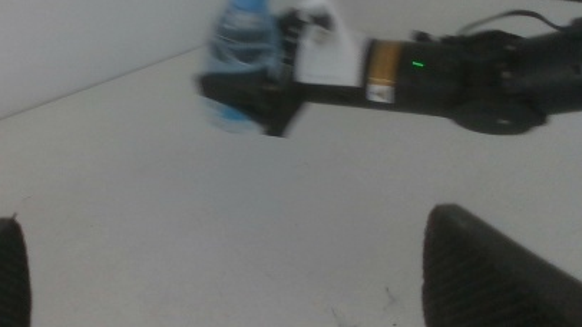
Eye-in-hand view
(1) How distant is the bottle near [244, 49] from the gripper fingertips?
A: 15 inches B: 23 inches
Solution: A
